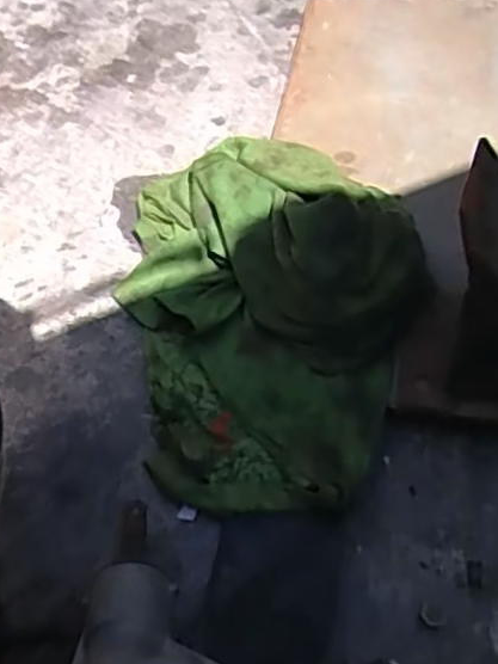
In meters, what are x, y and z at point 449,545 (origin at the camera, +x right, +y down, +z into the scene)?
(0.140, 0.150, 0.515)

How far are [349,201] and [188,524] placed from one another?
26.0cm

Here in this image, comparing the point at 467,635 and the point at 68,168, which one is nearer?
the point at 467,635

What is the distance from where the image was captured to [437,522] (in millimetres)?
524

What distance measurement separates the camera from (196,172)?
0.619m

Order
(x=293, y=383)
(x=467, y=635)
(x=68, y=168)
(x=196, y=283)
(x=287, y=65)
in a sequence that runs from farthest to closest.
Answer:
(x=287, y=65)
(x=68, y=168)
(x=196, y=283)
(x=293, y=383)
(x=467, y=635)

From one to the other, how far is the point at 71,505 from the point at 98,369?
0.114 meters

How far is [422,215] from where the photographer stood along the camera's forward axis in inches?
25.19

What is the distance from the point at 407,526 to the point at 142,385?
0.223 meters

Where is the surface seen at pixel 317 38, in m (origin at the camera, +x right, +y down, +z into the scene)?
(0.071, -0.311, 0.809)

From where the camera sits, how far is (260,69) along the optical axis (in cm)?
79.6

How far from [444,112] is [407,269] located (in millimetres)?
240

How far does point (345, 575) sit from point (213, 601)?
0.316ft

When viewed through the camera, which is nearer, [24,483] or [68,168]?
[24,483]

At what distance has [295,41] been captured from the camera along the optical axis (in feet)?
2.673

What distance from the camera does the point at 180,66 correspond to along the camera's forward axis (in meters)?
0.788

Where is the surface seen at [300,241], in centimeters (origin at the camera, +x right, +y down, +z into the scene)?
(3.6, -6.4, 53.7)

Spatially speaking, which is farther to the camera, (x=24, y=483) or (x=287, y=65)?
(x=287, y=65)

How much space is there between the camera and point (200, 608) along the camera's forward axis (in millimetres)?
474

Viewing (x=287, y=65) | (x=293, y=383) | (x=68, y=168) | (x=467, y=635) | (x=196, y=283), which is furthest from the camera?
(x=287, y=65)

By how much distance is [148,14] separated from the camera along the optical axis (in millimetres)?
833

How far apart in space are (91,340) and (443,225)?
307mm

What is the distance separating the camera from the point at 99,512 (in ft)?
1.688
